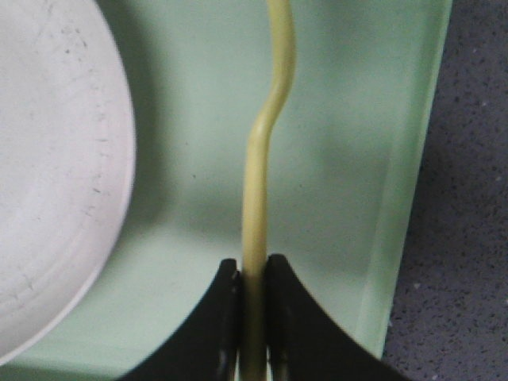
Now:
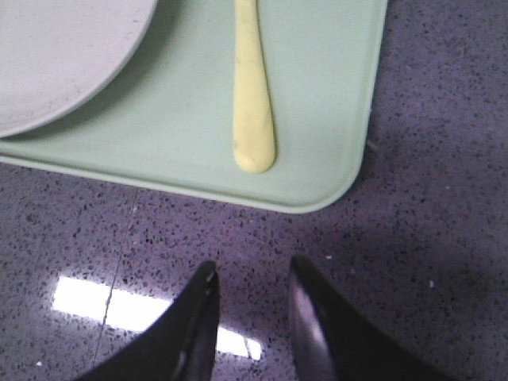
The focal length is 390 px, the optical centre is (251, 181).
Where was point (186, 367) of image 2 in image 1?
on the gripper
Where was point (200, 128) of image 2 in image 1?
hidden
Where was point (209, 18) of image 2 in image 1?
[194, 171]
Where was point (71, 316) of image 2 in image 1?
out of view
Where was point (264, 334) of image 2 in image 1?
out of view
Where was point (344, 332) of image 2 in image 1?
on the gripper
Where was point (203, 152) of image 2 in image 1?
hidden
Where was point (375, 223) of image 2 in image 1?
out of view
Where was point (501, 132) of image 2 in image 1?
out of view
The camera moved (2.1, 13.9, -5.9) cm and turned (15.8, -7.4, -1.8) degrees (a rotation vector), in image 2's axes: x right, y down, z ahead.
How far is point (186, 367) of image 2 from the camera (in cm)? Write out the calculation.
Same point in image 1: it moves with the camera, so can't triangulate
Depth by eye ≈ 6.6 cm
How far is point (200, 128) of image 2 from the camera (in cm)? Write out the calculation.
Same point in image 1: hidden, so can't triangulate
Depth by eye ≈ 22.1 cm
